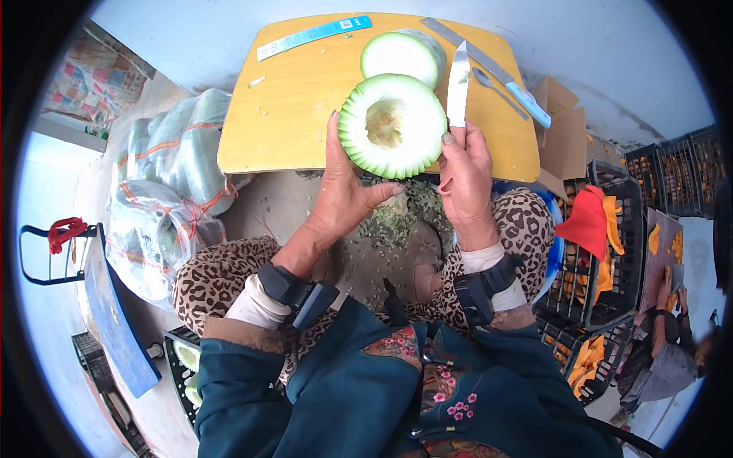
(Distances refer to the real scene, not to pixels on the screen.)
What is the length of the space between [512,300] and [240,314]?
1.071 ft

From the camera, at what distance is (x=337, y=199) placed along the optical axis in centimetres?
25.5

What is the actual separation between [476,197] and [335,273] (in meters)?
0.477

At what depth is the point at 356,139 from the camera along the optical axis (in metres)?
0.242

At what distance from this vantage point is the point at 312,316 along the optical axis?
269 mm

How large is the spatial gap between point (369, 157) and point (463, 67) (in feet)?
0.547

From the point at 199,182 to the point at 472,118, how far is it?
59.6 cm

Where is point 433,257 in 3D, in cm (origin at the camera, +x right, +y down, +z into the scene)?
(14.8, 5.5, 58.4)

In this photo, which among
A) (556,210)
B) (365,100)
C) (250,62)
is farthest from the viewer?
(556,210)

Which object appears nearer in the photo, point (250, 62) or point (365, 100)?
point (365, 100)

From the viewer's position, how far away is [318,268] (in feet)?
1.778

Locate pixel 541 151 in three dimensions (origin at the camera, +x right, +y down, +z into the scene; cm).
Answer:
(49.5, -25.2, 53.6)

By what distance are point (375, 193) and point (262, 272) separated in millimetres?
161

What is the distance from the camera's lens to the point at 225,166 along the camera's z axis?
13.37 inches

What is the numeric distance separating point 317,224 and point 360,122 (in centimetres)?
12.3

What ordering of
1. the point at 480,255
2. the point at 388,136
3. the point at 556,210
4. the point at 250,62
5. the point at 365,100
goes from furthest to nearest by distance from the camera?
the point at 556,210
the point at 250,62
the point at 388,136
the point at 480,255
the point at 365,100

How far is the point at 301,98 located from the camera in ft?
1.122

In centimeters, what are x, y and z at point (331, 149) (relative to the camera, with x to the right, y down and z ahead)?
(-5.0, -9.8, 25.0)

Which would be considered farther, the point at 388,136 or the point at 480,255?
the point at 388,136

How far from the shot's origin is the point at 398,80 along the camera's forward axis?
0.220 m

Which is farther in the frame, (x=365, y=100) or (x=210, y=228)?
(x=210, y=228)

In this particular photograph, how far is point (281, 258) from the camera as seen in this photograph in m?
0.248

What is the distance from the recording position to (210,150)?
417 mm
